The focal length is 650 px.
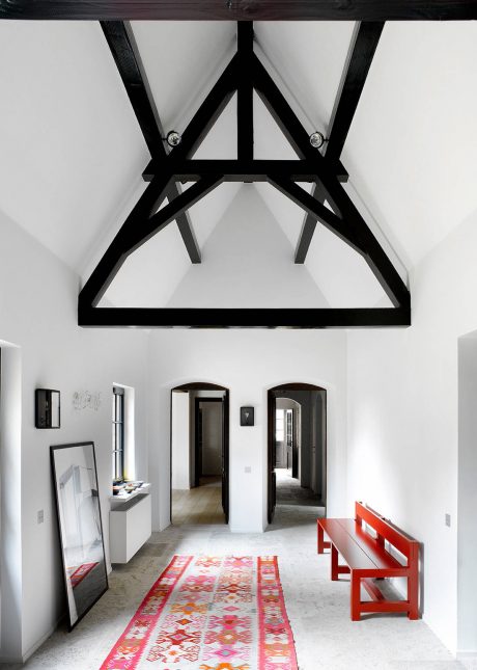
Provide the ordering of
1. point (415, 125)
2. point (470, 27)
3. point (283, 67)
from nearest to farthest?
point (470, 27) → point (415, 125) → point (283, 67)

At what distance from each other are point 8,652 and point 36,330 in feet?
7.51

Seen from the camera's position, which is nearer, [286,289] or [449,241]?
[449,241]

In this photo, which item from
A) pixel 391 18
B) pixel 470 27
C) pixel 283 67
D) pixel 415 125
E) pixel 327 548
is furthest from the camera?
pixel 327 548

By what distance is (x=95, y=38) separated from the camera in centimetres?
408

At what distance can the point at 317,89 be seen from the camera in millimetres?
5281

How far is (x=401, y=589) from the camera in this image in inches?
245

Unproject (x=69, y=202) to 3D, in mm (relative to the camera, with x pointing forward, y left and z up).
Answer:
(5004, 1298, 1023)

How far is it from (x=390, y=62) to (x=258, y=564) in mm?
5486

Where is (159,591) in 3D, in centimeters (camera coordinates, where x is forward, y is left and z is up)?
(637, 78, -251)

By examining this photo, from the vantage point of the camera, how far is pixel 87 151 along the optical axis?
478cm

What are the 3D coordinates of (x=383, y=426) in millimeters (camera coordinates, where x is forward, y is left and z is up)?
(7191, -1602, -1010)

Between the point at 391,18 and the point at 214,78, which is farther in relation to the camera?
the point at 214,78

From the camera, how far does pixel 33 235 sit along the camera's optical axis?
15.9 ft

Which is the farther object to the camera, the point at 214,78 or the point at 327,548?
the point at 327,548

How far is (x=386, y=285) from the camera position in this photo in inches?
235

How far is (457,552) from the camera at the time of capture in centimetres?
466

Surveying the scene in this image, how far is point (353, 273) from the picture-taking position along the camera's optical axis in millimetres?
7484

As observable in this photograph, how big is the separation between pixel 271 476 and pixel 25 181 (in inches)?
274

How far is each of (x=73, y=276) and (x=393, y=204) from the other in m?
2.89

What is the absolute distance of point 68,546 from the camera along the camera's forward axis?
18.0ft

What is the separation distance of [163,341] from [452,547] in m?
5.83

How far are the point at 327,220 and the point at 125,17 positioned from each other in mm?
3634
